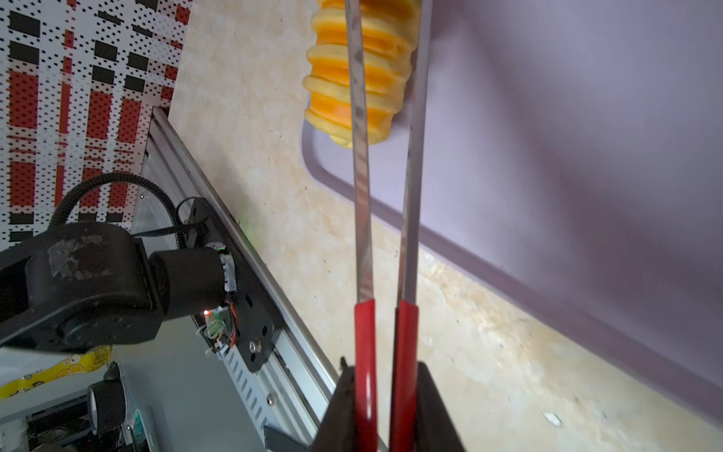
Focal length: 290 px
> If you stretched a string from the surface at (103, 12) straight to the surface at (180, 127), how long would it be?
15 centimetres
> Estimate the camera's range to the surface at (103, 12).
39 centimetres
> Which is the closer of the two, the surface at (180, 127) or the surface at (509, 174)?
The surface at (509, 174)
